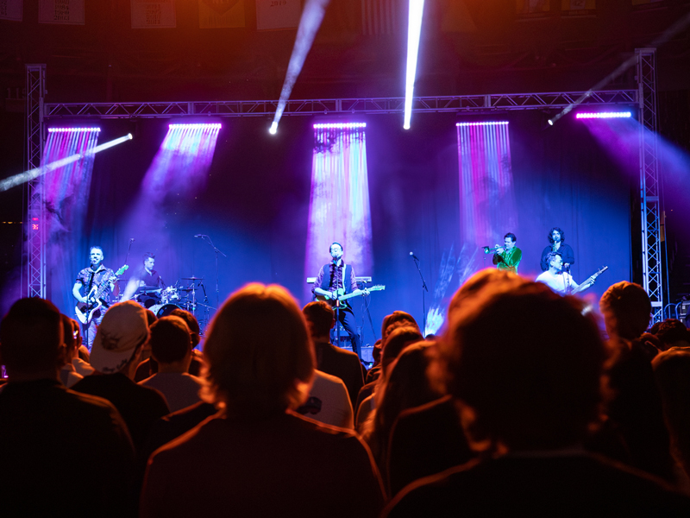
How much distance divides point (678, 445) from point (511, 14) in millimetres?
11119

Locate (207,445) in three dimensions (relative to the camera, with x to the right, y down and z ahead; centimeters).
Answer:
(-29, 40, 121)

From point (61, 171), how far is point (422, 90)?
24.8 feet

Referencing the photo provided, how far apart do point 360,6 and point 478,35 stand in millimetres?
2707

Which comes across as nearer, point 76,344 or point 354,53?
point 76,344

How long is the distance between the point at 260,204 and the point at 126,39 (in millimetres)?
4551

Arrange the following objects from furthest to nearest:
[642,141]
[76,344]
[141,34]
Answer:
1. [141,34]
2. [642,141]
3. [76,344]

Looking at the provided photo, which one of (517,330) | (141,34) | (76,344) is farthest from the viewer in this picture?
(141,34)

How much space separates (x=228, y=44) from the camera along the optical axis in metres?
12.2

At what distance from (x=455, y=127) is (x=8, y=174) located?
366 inches

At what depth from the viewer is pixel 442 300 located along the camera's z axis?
1108 centimetres

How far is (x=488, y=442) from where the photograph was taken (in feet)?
2.83

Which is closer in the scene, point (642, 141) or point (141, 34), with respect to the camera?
point (642, 141)

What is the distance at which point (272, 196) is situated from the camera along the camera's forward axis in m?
11.5

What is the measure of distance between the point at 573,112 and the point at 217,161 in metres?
6.90

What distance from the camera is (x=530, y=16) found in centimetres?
1133

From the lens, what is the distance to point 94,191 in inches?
440

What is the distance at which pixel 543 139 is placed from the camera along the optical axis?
36.9ft

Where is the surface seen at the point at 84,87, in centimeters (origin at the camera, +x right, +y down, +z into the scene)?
(-562, -370, 1233)

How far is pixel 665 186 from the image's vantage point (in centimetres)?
1195

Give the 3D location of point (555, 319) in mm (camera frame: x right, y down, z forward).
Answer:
(318, 92, 863)

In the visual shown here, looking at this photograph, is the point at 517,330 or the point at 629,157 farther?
the point at 629,157

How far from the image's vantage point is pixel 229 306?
1296 millimetres
